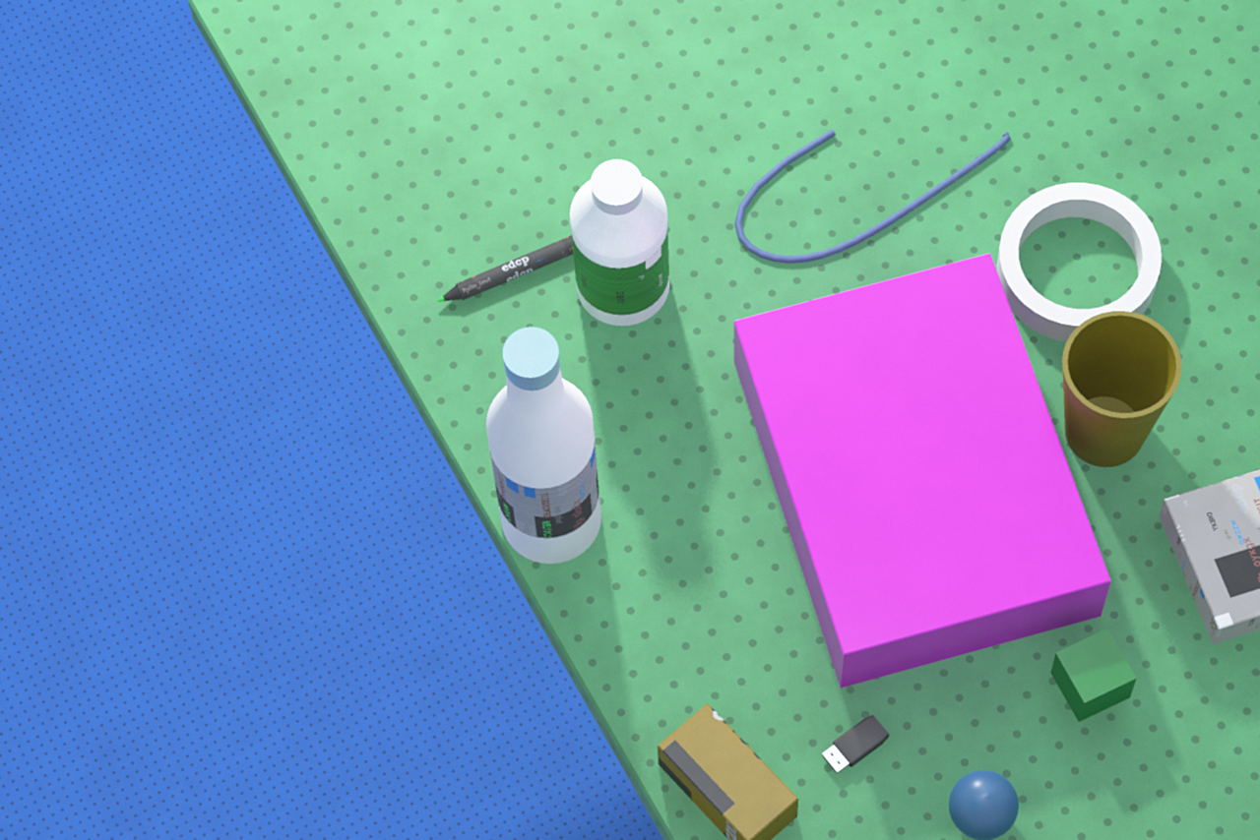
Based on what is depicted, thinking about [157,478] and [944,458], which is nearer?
[944,458]

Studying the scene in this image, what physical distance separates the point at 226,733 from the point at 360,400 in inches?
12.53

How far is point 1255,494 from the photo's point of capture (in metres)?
1.95

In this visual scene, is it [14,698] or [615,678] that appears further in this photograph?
[14,698]

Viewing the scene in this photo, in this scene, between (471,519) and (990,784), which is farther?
(471,519)

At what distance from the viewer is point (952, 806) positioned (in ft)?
6.15

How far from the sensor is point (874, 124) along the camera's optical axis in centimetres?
208.7

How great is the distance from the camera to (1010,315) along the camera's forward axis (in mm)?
1966

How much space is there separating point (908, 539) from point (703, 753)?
17.2 cm

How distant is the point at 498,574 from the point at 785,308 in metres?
0.87

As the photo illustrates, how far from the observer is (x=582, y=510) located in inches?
75.48

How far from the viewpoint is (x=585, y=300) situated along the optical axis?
6.650ft

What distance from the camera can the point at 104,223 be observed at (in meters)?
2.94

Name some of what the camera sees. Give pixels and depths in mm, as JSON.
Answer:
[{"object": "cup", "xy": [1118, 381], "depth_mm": 1983}, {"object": "cube", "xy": [1093, 675], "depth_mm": 1897}]

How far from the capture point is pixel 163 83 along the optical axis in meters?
3.00

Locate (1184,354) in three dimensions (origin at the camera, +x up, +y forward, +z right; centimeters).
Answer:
(4.0, 201.6, 33.8)

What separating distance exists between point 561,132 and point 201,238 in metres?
0.90

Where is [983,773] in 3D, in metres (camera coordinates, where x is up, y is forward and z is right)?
(-0.201, 1.875, 0.201)
